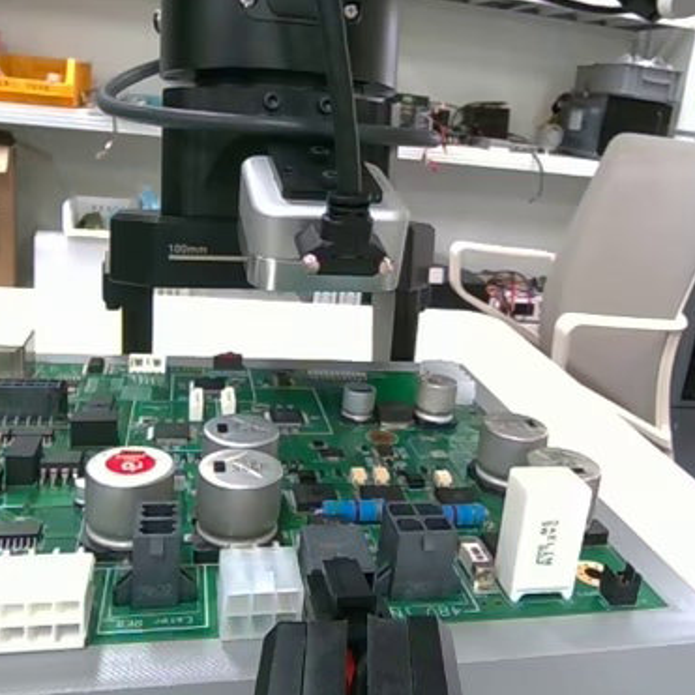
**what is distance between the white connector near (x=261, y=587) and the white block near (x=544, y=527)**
Approximately 6.0 centimeters.

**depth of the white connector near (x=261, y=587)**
13.9 centimeters.

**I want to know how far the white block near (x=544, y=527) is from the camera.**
I'd estimate 15.6 centimeters.

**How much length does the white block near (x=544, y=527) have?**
Estimated 2.9 centimeters.

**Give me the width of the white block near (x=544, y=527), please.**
It measures about 1.7 centimeters.

